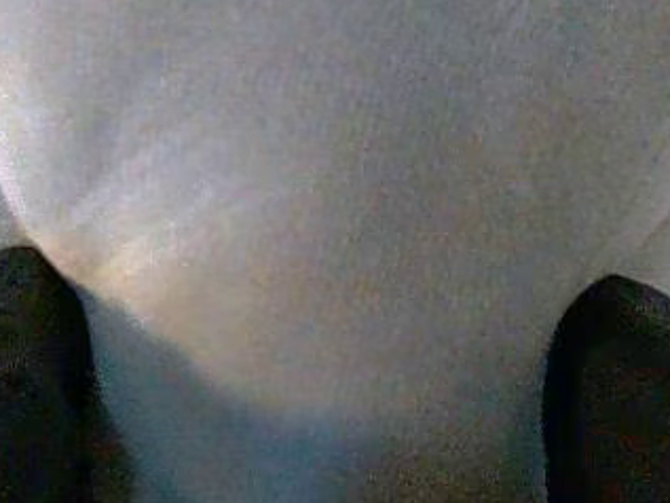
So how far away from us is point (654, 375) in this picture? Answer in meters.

0.08 m.

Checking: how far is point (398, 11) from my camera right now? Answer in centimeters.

7 cm.

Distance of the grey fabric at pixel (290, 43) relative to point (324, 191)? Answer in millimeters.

13 mm.

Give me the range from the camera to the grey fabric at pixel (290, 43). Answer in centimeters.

7 cm.

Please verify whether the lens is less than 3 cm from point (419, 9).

No.

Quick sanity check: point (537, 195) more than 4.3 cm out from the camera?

Yes.

